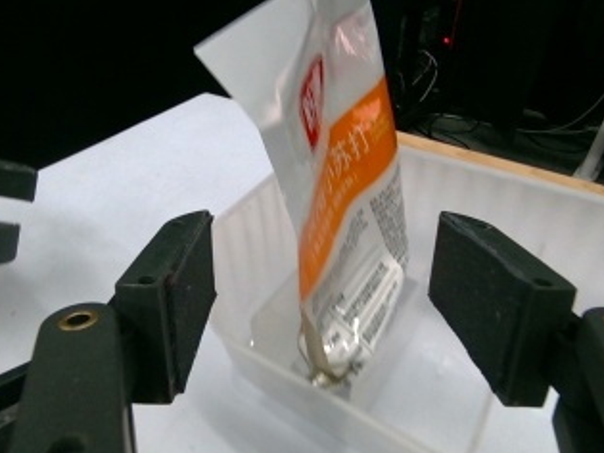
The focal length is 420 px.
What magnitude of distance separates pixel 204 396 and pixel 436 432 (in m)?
0.125

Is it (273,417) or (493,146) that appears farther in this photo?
(493,146)

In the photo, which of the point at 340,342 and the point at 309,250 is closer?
the point at 309,250

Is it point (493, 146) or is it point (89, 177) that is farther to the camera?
point (493, 146)

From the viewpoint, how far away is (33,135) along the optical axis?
89.4 cm

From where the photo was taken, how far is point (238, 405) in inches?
8.92

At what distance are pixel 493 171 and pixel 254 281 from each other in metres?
0.145

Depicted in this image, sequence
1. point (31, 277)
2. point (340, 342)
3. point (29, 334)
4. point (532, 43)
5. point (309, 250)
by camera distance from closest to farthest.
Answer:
point (309, 250) < point (340, 342) < point (29, 334) < point (31, 277) < point (532, 43)

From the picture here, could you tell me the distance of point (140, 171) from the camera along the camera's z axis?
422 millimetres

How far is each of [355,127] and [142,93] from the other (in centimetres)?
106.3

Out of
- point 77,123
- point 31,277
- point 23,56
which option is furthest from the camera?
point 77,123

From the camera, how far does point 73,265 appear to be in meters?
0.318

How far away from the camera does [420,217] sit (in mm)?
265

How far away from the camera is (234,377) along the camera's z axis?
0.240 metres

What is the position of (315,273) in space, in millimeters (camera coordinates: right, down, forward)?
(5, 18, 163)

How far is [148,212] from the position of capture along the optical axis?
1.205ft

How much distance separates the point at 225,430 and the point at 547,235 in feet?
0.656

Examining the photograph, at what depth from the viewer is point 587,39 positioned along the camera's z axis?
61.41 inches

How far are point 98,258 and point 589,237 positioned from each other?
1.071ft

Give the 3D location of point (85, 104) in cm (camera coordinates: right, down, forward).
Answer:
(-51.8, -29.1, 97.2)

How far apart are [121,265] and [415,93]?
1.711 metres

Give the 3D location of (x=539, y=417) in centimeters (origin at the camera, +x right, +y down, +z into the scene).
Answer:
(12.0, 9.7, 21.5)

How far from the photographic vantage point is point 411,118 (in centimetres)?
180.7
